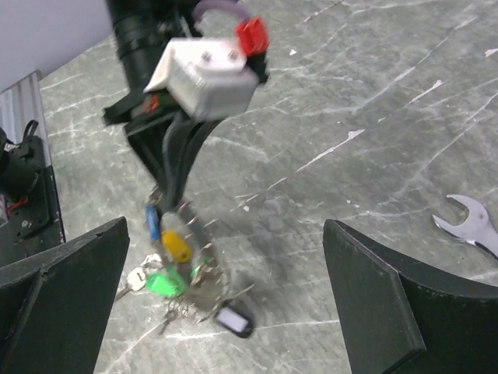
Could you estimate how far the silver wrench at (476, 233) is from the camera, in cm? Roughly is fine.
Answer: 33
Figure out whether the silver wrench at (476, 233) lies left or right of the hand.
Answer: right
